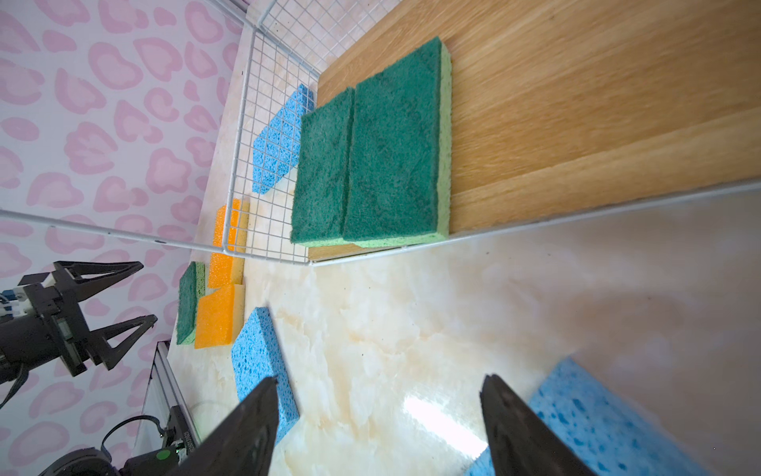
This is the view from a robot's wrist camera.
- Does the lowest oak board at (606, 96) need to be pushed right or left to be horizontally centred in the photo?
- Left
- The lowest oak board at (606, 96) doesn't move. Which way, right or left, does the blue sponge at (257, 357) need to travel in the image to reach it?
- Right
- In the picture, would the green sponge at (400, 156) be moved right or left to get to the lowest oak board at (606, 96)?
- Right
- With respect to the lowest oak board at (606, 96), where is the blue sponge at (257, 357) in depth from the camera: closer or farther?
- Farther
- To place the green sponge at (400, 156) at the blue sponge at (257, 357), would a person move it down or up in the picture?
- Down
